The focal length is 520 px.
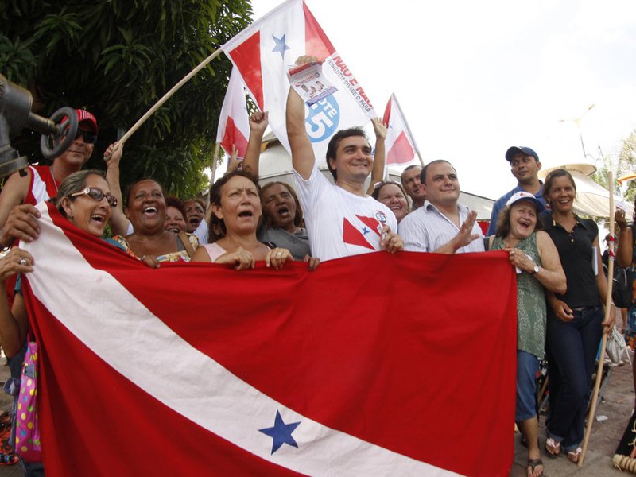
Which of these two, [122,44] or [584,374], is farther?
[122,44]

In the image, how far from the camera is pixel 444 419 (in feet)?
9.93

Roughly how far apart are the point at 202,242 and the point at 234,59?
1.86 metres

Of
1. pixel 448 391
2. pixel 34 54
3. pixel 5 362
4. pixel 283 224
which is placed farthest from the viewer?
pixel 5 362

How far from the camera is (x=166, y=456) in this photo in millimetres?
2480

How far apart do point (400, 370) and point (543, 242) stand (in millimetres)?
1434

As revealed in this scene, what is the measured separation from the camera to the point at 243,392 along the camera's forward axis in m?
2.70

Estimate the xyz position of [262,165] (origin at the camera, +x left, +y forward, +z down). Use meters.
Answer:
(1.15, 11.07, -1.53)

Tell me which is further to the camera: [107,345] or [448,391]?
[448,391]

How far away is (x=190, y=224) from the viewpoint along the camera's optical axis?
4562 millimetres

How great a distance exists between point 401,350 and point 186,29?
14.3ft

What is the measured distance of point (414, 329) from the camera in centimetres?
312

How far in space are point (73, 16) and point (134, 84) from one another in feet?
2.53

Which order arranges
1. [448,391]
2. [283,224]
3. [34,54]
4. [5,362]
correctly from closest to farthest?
1. [448,391]
2. [283,224]
3. [34,54]
4. [5,362]

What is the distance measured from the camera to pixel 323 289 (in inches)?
117

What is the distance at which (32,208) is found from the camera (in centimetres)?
257

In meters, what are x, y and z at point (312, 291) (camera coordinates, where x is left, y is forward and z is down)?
(0.03, 2.96, 0.30)

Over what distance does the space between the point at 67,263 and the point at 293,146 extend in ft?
4.66

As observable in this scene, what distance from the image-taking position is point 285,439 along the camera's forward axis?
269 centimetres

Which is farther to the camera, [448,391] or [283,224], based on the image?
[283,224]

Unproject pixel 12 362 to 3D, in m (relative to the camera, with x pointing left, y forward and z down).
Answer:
(1.54, 2.75, 0.63)

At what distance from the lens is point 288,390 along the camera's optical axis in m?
2.77

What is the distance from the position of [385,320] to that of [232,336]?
888 mm
